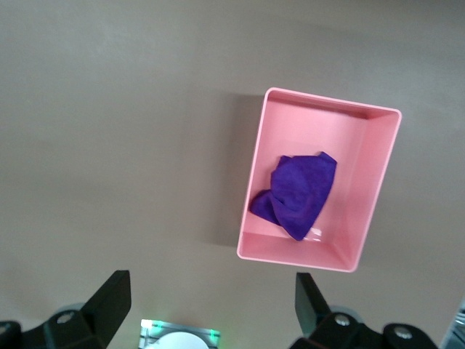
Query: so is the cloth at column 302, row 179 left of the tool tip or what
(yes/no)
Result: no
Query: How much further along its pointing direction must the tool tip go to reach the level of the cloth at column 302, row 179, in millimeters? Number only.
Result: 405
